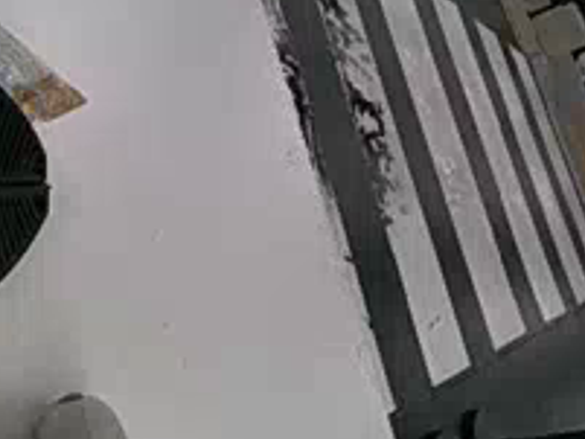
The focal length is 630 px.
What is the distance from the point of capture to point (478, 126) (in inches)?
159.12

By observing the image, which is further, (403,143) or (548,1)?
(548,1)

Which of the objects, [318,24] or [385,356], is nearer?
[385,356]

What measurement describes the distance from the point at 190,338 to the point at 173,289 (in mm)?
34

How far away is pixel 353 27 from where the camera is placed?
288.5cm

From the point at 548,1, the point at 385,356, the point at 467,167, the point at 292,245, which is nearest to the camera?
the point at 292,245

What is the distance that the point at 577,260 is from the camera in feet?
16.502

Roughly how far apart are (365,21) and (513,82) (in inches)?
105.72

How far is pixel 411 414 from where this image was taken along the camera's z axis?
221.0 cm

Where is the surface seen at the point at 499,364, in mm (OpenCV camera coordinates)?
(934, 660, 3011)

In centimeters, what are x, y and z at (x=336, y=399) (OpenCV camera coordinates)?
(3.4, 14.6, 52.7)

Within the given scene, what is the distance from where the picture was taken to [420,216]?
9.235 ft

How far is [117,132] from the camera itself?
1.365ft

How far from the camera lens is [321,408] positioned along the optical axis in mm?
509

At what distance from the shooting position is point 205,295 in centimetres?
43.8

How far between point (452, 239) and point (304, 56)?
46.81 inches

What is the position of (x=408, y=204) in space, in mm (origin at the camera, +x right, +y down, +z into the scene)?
(487, -66, 2744)

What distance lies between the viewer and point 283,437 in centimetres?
46.2

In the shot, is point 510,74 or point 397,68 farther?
point 510,74

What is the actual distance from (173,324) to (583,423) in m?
3.930

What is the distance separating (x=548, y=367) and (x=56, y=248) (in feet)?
11.963

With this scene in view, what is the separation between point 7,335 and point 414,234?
2.478m

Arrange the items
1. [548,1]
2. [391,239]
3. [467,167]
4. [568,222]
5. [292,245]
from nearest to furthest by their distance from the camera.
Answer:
[292,245] → [391,239] → [467,167] → [568,222] → [548,1]
